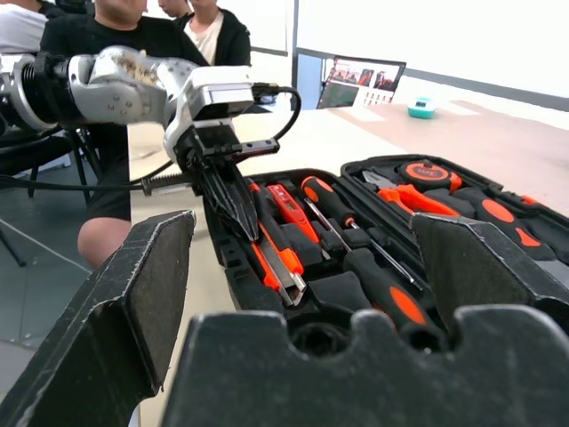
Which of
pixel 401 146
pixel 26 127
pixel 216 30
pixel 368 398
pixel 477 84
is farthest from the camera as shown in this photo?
pixel 216 30

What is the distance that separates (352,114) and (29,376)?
738 millimetres

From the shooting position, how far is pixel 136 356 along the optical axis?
2.50 inches

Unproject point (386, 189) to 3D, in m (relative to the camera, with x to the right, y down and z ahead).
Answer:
(0.104, -0.021, 0.348)

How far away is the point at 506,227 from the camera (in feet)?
0.951

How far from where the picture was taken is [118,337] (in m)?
0.061

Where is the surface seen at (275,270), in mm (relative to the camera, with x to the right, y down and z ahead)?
(-4, 42, 244)

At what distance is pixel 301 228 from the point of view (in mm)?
294

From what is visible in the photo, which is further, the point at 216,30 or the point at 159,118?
the point at 216,30

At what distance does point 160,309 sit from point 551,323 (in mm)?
67

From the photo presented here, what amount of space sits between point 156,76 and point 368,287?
0.264 m

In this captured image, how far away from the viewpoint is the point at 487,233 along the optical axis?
73 millimetres

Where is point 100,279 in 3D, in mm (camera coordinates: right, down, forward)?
(-32, 12, 62)

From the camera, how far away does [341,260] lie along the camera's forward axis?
27.1cm

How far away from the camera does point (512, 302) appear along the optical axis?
2.43 inches

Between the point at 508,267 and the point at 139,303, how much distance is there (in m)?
0.067

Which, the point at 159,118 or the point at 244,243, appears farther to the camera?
the point at 159,118

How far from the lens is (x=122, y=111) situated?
0.325 metres

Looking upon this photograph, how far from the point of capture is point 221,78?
26.2 cm

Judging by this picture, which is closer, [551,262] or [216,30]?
[551,262]

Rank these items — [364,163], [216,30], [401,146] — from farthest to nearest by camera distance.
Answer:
1. [216,30]
2. [401,146]
3. [364,163]

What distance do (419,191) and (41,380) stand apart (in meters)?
0.372
